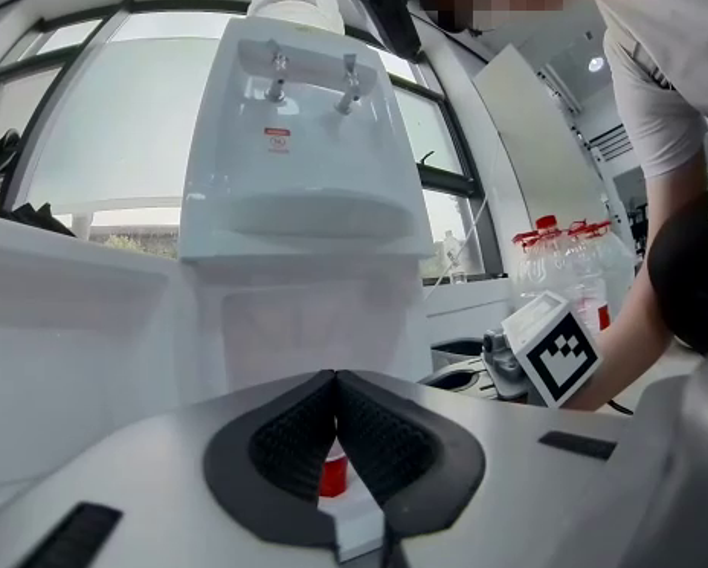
Of the spot at pixel column 466, row 92 and the spot at pixel column 284, row 336, the camera is closer to the spot at pixel column 284, row 336.
distance from the spot at pixel column 200, row 324 to the spot at pixel column 302, row 310 is roughly 4.3 in
The spot at pixel column 145, row 402 sits 5.6 in from the camera.
Straight-line distance, the spot at pixel column 182, row 295 to the spot at pixel column 284, row 336: 4.6 in.
Of the spot at pixel column 200, row 324 and the spot at pixel column 302, row 310, nearest the camera position is the spot at pixel column 200, row 324.
The photo places the spot at pixel column 406, row 86 at a depth of 52.4 in.
The photo places the spot at pixel column 182, row 295 at a depth of 6.8 in.
